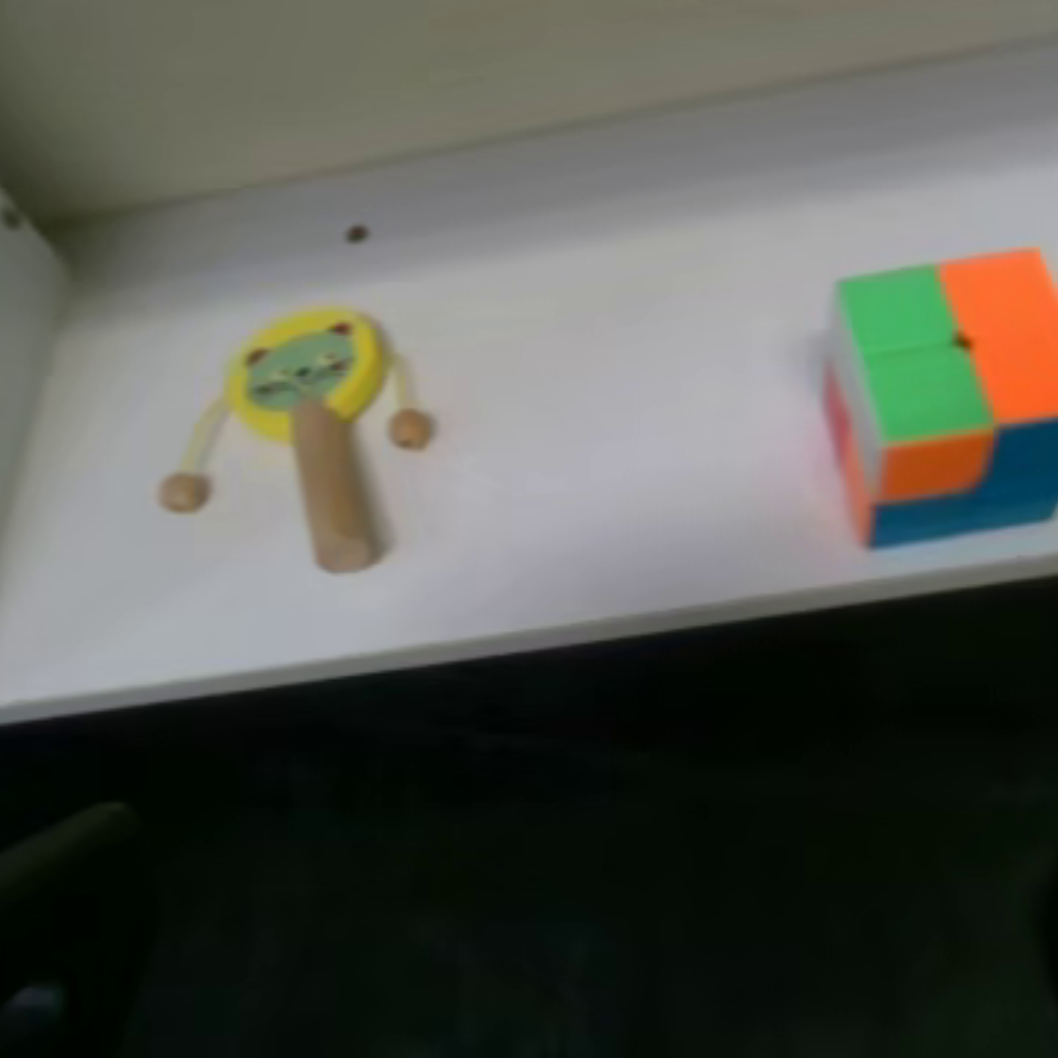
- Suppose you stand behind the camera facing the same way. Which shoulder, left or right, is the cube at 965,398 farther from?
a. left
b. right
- a
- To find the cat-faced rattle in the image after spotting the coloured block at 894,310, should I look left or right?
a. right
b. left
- b
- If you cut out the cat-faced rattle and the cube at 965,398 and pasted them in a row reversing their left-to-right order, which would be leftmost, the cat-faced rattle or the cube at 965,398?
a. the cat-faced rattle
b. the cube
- b
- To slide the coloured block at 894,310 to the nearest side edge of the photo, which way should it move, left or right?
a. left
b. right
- b
